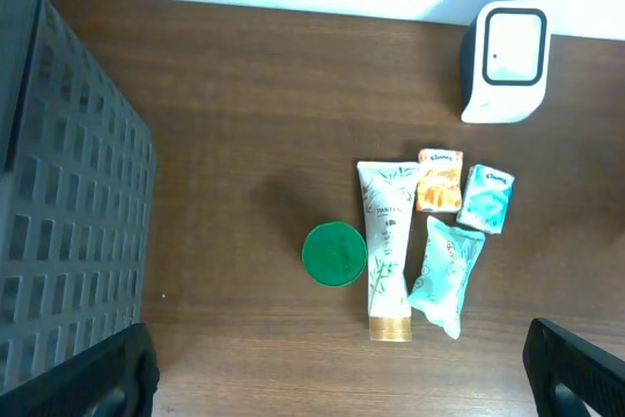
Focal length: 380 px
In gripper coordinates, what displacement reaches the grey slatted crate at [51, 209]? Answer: 19.9 cm left, then 3.9 cm down, then 15.7 cm forward.
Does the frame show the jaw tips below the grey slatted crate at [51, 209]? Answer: Yes.
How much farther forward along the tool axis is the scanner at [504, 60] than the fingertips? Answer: 39.8 cm.
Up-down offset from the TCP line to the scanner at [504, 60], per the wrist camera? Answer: 3.6 cm up.
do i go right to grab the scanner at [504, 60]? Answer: Yes.
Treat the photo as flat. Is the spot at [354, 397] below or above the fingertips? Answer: Below.
